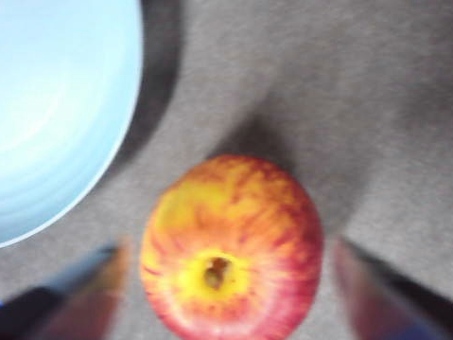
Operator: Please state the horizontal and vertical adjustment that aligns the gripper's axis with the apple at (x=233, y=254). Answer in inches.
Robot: 0.0 to the right, 0.1 down
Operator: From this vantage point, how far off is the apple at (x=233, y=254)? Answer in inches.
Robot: 5.3
